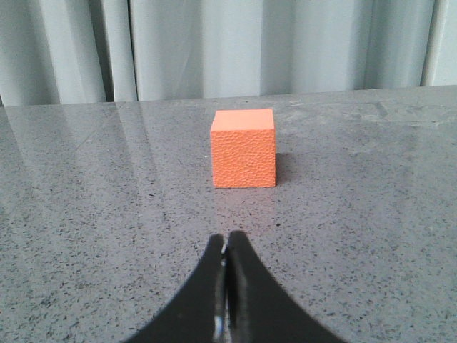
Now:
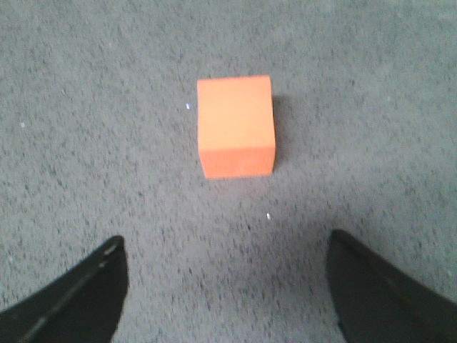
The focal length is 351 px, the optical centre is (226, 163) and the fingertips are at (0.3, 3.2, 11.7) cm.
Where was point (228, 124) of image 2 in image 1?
[237, 122]
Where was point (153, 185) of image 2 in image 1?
[165, 190]
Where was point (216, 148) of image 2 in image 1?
[225, 129]
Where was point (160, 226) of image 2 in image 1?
[163, 211]
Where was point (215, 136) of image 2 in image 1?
[225, 126]
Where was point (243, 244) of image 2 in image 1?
[244, 223]
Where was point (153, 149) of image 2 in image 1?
[171, 174]
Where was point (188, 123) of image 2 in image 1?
[204, 163]
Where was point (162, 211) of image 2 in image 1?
[168, 204]
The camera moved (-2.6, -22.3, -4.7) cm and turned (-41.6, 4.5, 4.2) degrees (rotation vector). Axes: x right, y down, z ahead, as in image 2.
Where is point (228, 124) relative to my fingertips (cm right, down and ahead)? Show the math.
Same point in image 1: (237, 122)
Lens distortion: small
Without the rotation = (237, 122) rotated by (41.6, -4.5, -4.2) degrees = (189, -231)
Disparity in y = -231 - 124 = -355 px
Pixels from centre = -231 - 163 = -394 px
Depth = (focal length * move down - pixels from centre * move ahead) / disparity = (351 * (-22.3) - (-394) * (-4.7)) / (-355) = (-7827.3 - 1851.8) / (-355) = -9679.1 / (-355) = 27.3 cm
Right of the camera = (x - centre x) * depth / focal length = (228 - 226) * 27.3 / 351 = 0.2 cm
Down from the camera = (y - centre y) * depth / focal length = (124 - 163) * 27.3 / 351 = -3.0 cm
Offset = (right, down, depth) - fingertips = (0.2, -3.0, 27.3) - (0.3, 3.2, 11.7) = (-0.1, -6.2, 15.6) cm
Would closing now pinch that exact spot? no
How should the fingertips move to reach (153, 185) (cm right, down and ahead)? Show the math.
Same point in image 1: (165, 190)
Lens distortion: small
Without the rotation = (165, 190) rotated by (41.6, -4.5, -4.2) degrees = (107, -98)
Disparity in y = -98 - 185 = -283 px
Pixels from centre = -98 - 163 = -261 px
Depth = (focal length * move down - pixels from centre * move ahead) / disparity = (351 * (-22.3) - (-261) * (-4.7)) / (-283) = (-7827.3 - 1226.7) / (-283) = -9054 / (-283) = 32.0 cm
Right of the camera = (x - centre x) * depth / focal length = (153 - 226) * 32.0 / 351 = -6.7 cm
Down from the camera = (y - centre y) * depth / focal length = (185 - 163) * 32.0 / 351 = 2.0 cm
Offset = (right, down, depth) - fingertips = (-6.7, 2.0, 32.0) - (0.3, 3.2, 11.7) = (-7.0, -1.2, 20.3) cm
Would closing now pinch that exact spot? no
